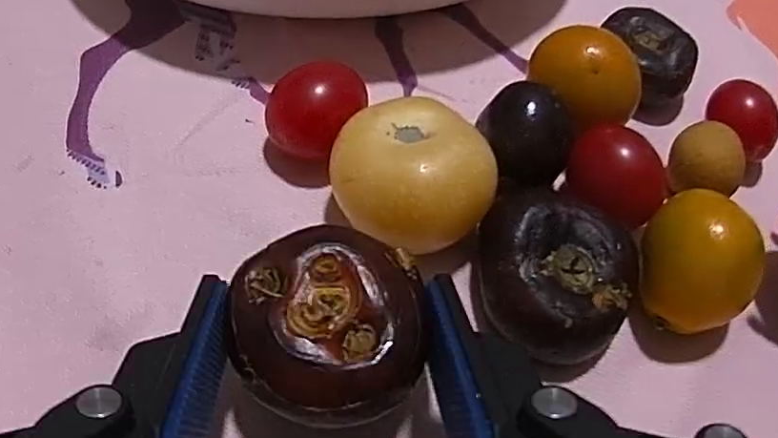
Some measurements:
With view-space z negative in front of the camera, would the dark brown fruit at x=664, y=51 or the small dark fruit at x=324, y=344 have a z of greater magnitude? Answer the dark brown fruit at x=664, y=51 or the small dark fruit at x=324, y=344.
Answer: the dark brown fruit
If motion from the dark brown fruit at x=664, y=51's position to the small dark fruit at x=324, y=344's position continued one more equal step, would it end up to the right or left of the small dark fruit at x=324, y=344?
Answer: left
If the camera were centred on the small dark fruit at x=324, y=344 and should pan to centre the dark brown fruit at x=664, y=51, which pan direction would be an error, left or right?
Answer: left
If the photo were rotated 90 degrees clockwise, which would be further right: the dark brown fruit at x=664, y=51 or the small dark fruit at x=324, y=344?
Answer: the dark brown fruit
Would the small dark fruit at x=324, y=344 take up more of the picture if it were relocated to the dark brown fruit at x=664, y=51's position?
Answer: no
